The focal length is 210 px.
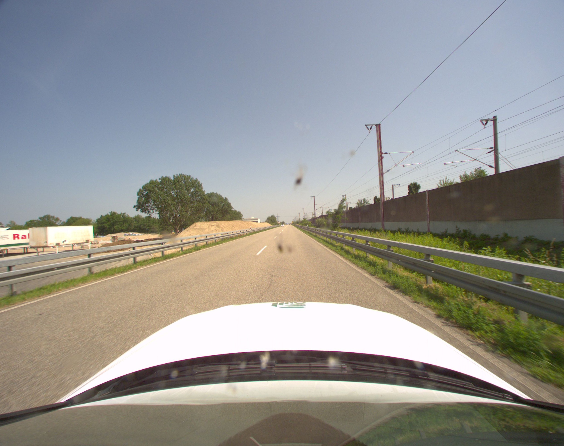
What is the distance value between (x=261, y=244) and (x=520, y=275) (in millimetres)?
14199

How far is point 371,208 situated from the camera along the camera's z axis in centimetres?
2579

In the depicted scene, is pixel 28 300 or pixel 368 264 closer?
pixel 28 300

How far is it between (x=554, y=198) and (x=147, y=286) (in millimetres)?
14187

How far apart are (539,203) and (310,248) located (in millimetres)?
10043

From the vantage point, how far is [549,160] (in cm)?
806

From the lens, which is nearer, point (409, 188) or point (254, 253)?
point (254, 253)

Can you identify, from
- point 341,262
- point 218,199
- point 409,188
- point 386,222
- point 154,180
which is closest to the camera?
point 341,262

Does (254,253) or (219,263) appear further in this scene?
(254,253)

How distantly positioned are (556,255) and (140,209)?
4449 centimetres

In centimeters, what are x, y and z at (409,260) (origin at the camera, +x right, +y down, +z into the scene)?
(312, 97, 534)

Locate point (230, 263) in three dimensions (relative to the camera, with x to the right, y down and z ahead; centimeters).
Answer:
(-218, 162, 832)

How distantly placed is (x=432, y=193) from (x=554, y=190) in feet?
22.3

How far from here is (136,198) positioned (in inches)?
1386

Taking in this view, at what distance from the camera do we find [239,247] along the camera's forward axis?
561 inches

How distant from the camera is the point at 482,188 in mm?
10967

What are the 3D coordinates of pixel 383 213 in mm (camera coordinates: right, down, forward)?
(10393, -853, 22594)

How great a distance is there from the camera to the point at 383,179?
2258 centimetres

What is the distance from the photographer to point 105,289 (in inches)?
206

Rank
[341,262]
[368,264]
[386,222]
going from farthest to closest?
1. [386,222]
2. [341,262]
3. [368,264]

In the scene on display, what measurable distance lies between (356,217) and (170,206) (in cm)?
3106

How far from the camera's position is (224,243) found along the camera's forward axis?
17.9 m

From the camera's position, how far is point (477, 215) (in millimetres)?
11313
